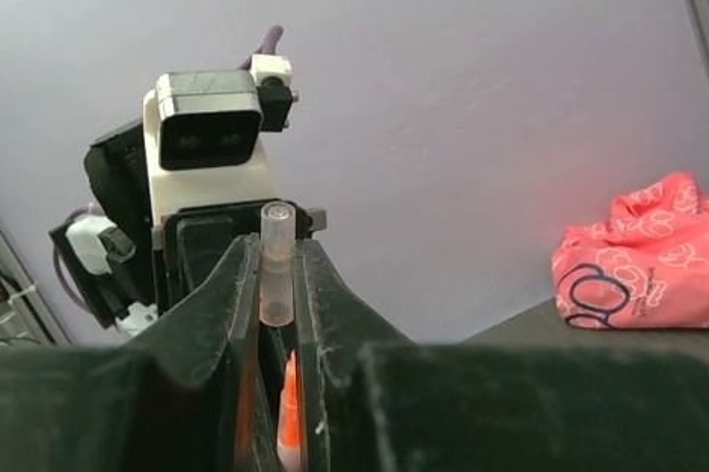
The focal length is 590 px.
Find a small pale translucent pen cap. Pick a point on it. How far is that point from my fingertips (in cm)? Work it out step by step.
Where the fingertips would meet: pixel (277, 248), depth: about 14.9 cm
Small pale translucent pen cap: pixel (279, 222), depth: about 13.8 cm
Forward = object depth - fingertip depth = 13.8 - 14.9 = -1.1 cm
Right of the fingertips: about 0.1 cm
Down from the fingertips: about -0.7 cm
Distance = sqrt(forward^2 + right^2 + down^2) = sqrt((-1.1)^2 + 0.1^2 + (-0.7)^2) = 1.3 cm
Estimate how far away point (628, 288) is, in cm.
69.6
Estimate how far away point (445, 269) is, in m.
0.878
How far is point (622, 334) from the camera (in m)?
0.700
